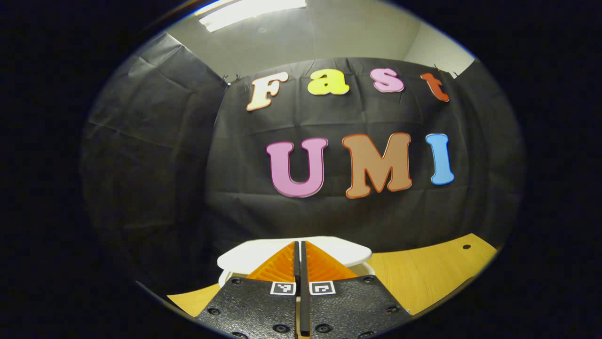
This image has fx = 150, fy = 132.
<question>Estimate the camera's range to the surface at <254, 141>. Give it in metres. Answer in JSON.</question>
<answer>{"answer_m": 0.758}</answer>
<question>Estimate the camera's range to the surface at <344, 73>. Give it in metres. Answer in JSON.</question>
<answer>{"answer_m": 0.644}</answer>
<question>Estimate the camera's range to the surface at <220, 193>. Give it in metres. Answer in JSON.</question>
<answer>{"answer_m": 0.759}</answer>
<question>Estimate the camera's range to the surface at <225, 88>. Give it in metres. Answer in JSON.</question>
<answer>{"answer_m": 0.843}</answer>
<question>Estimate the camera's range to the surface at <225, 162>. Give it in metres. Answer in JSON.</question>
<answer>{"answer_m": 0.779}</answer>
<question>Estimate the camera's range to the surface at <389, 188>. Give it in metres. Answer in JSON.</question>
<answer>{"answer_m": 0.564}</answer>
